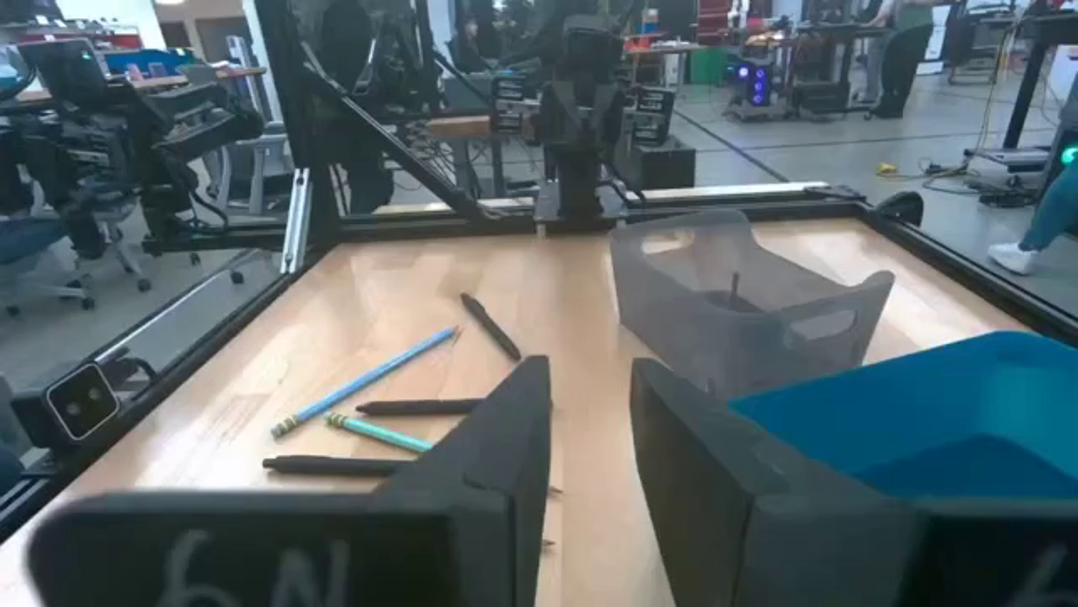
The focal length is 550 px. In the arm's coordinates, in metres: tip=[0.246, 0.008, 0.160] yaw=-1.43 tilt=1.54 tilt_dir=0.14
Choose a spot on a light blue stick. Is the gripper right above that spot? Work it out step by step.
Light blue stick: at (354, 424)
Where the gripper would land: below the image
Gap right in the image ≈ -0.149 m
Gap up in the image ≈ 0.225 m
Image right, in the arm's axes = (cos(yaw), sin(yaw)) = (cos(-1.43), sin(-1.43)) = (0.140, -0.990)
Image up, in the arm's axes = (-sin(yaw), cos(yaw)) = (0.990, 0.140)
Move = gap right × image right + gap up × image up = -0.149 × (0.140, -0.990) + 0.225 × (0.990, 0.140) = (0.202, 0.179) m
Target = tip + move = (0.246, 0.008) + (0.202, 0.179) = (0.448, 0.187) m
Length of the move = √(0.202² + 0.179²) = 0.270 m
Lined up (within 0.02 m)? 0.270 ≥ 0.02, so no
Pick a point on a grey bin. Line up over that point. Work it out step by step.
Grey bin: at (758, 327)
Where the gripper would land: below the image
Gap right in the image ≈ 0.120 m
Gap up in the image ≈ 0.209 m
Image right, in the arm's axes = (cos(yaw), sin(yaw)) = (cos(-1.43), sin(-1.43)) = (0.140, -0.990)
Image up, in the arm's axes = (-sin(yaw), cos(yaw)) = (0.990, 0.140)
Move = gap right × image right + gap up × image up = 0.120 × (0.140, -0.990) + 0.209 × (0.990, 0.140) = (0.224, -0.090) m
Target = tip + move = (0.246, 0.008) + (0.224, -0.090) = (0.470, -0.082) m
Length of the move = √(0.224² + (-0.090)²) = 0.241 m
Lined up before moving (within 0.02 m)? 0.241 ≥ 0.02, so no
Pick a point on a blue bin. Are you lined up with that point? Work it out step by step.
Blue bin: at (945, 422)
Where the gripper would land: below the image
Gap right in the image ≈ 0.223 m
Gap up in the image ≈ 0.176 m
Image right, in the arm's axes = (cos(yaw), sin(yaw)) = (cos(-1.43), sin(-1.43)) = (0.140, -0.990)
Image up, in the arm's axes = (-sin(yaw), cos(yaw)) = (0.990, 0.140)
Move = gap right × image right + gap up × image up = 0.223 × (0.140, -0.990) + 0.176 × (0.990, 0.140) = (0.205, -0.196) m
Target = tip + move = (0.246, 0.008) + (0.205, -0.196) = (0.451, -0.188) m
Length of the move = √(0.205² + (-0.196)²) = 0.284 m
Lined up (within 0.02 m)? 0.284 ≥ 0.02, so no
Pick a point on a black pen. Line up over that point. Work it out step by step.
Black pen: at (474, 306)
Where the gripper would land: below the image
Gap right in the image ≈ -0.083 m
Gap up in the image ≈ 0.404 m
Image right, in the arm's axes = (cos(yaw), sin(yaw)) = (cos(-1.43), sin(-1.43)) = (0.140, -0.990)
Image up, in the arm's axes = (-sin(yaw), cos(yaw)) = (0.990, 0.140)
Move = gap right × image right + gap up × image up = -0.083 × (0.140, -0.990) + 0.404 × (0.990, 0.140) = (0.388, 0.139) m
Target = tip + move = (0.246, 0.008) + (0.388, 0.139) = (0.634, 0.147) m
Length of the move = √(0.388² + 0.139²) = 0.412 m
Lined up before moving (within 0.02 m)? 0.412 ≥ 0.02, so no
